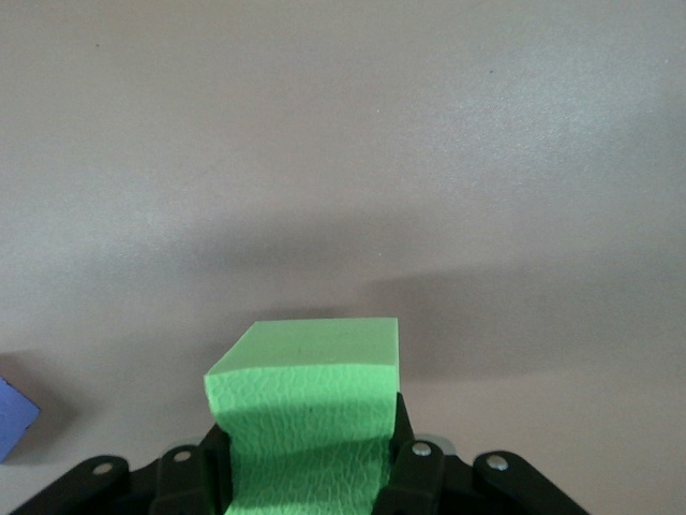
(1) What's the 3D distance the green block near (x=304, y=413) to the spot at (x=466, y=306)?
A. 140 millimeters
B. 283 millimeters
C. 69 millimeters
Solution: A. 140 millimeters
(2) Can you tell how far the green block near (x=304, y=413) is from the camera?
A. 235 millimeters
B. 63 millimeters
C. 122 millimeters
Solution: C. 122 millimeters
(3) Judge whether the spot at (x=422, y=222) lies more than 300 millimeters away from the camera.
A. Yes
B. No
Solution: B. No
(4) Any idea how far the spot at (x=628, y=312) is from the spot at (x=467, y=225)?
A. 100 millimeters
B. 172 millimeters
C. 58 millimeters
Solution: A. 100 millimeters
